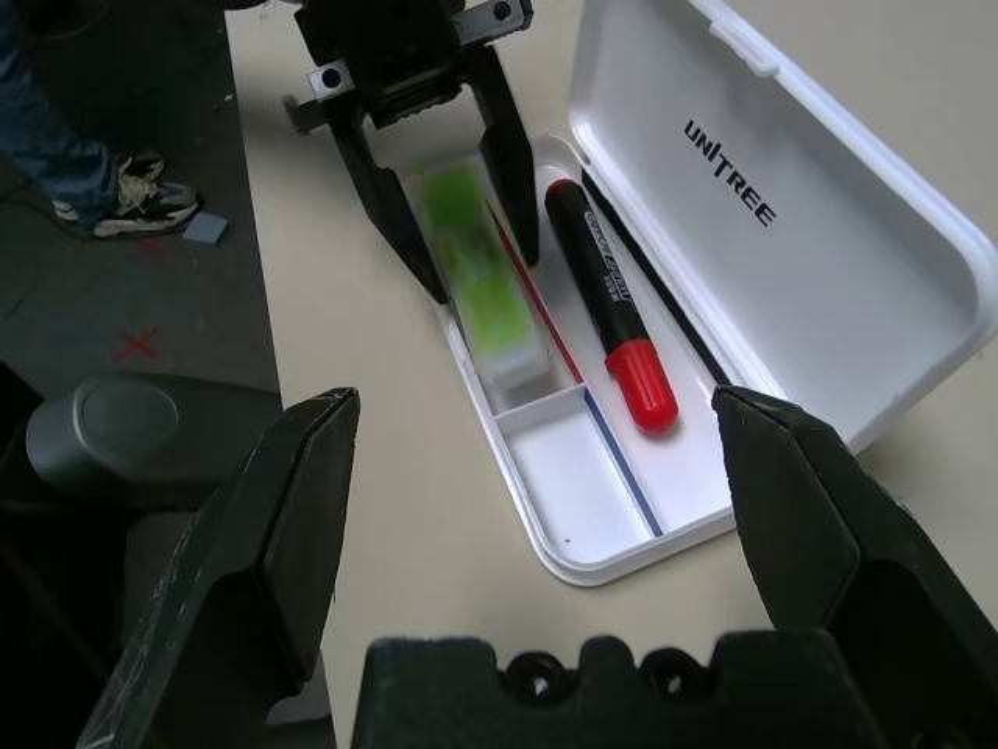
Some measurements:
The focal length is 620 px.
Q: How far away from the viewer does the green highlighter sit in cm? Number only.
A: 23.5
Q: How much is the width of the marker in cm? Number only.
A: 1.6
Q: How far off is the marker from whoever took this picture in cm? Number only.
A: 24.1
